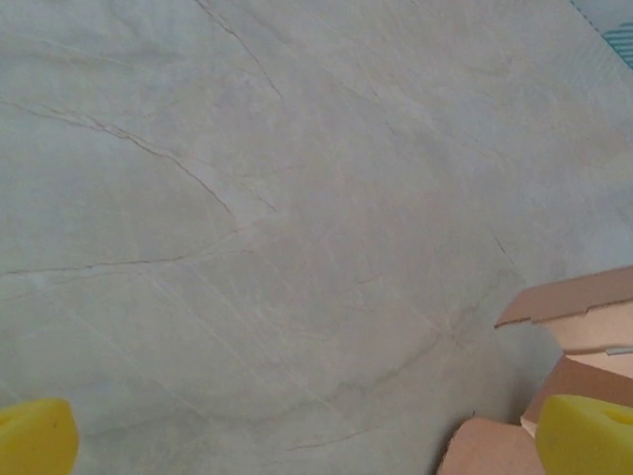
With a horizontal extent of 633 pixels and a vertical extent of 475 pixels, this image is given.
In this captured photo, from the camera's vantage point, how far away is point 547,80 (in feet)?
1.113

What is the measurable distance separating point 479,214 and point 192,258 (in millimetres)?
162

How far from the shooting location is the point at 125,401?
4.75 inches

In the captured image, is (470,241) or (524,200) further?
(524,200)

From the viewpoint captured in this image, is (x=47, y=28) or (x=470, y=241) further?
(x=470, y=241)

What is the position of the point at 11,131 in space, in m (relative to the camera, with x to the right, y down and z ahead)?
(-0.080, -0.028, 0.118)

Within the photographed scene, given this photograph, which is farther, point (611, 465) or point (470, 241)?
point (470, 241)

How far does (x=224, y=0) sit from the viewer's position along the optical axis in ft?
0.565

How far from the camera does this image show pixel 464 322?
21.8 centimetres

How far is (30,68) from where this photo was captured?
12.5 centimetres

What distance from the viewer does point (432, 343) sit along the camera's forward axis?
201 mm

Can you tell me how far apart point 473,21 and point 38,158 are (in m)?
0.265

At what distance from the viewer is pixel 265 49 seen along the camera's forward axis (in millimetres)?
179

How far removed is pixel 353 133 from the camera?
20.0 cm

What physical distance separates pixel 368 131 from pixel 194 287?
10.9cm

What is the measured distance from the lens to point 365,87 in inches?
8.32

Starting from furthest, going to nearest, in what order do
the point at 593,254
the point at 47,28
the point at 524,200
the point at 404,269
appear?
the point at 593,254 > the point at 524,200 > the point at 404,269 > the point at 47,28

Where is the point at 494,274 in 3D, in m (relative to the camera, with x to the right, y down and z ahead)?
(0.093, 0.019, 0.243)

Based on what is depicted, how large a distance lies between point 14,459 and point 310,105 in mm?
153

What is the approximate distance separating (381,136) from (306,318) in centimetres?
9.4

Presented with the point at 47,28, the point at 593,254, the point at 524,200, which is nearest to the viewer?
the point at 47,28

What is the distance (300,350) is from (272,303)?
1.9 cm

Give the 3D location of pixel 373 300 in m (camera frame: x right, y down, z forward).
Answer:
(0.023, 0.025, 0.185)
